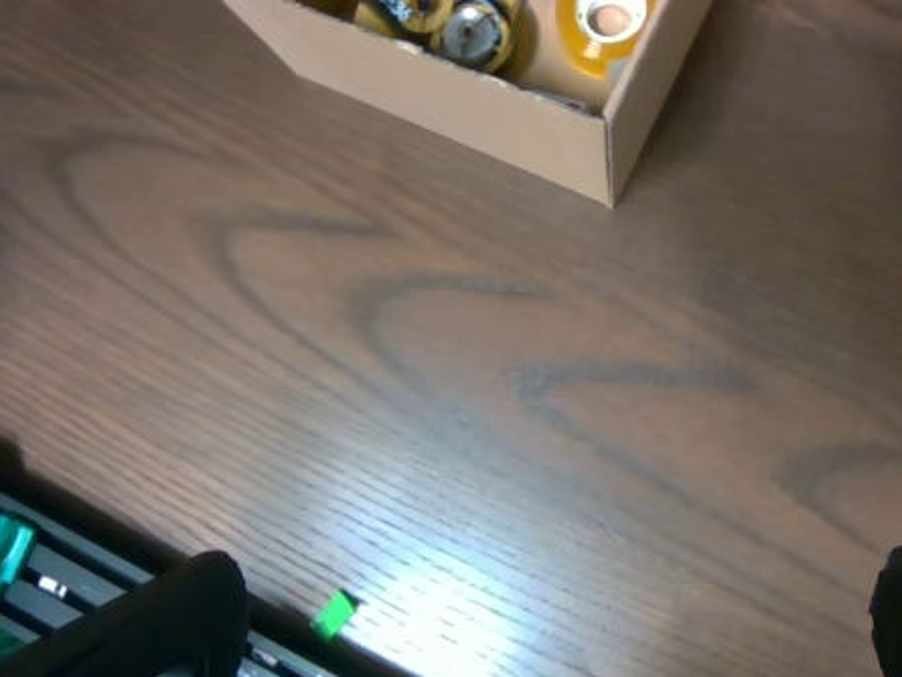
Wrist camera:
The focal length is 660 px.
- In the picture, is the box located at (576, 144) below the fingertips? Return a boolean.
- False
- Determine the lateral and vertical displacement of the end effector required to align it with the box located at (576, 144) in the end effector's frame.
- Right by 1 centimeter and up by 4 centimeters
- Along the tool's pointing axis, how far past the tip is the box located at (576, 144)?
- 21 centimeters
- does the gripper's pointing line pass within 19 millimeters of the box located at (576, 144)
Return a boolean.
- False
